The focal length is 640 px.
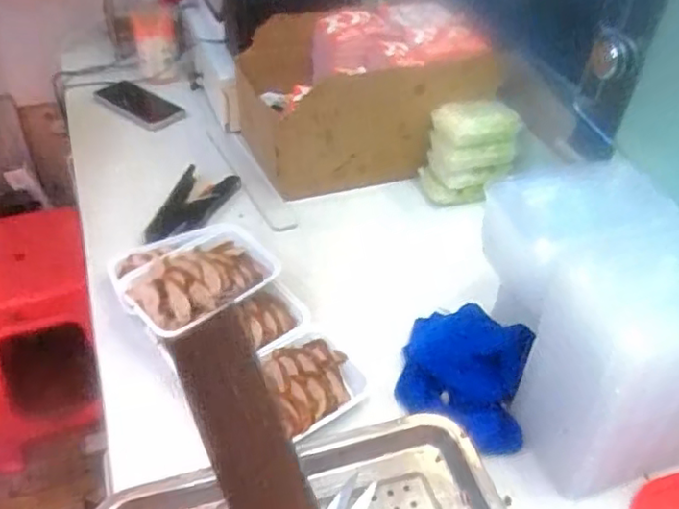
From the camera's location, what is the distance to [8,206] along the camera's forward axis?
5.294 ft

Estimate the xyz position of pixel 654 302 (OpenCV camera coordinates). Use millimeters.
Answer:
(246, 38, 502)

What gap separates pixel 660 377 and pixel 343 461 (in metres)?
0.275

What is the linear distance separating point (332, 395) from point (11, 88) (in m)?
1.190

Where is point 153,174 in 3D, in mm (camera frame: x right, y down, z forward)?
(-291, -125, 990)

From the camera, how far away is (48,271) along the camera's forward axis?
126.2 centimetres

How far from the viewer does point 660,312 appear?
0.497 metres

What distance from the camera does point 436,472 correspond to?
1.917 feet

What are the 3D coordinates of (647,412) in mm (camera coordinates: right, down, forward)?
(252, 129, 523)

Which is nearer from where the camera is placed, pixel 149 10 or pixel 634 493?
pixel 634 493

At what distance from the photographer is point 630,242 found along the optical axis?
52.7 cm

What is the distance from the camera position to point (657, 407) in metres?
0.522

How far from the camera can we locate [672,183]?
2.260 ft

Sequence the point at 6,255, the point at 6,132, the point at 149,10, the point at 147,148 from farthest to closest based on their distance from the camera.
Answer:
the point at 6,132
the point at 6,255
the point at 149,10
the point at 147,148

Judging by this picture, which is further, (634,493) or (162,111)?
(162,111)

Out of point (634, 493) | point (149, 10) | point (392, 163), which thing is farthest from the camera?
point (149, 10)

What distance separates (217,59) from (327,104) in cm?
35.1

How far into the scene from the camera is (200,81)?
1.157 meters

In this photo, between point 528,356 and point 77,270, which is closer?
point 528,356

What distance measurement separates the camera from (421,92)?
0.862 meters

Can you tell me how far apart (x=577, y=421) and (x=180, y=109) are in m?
0.824

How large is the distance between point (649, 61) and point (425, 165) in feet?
1.124

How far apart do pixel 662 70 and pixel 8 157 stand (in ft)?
4.814
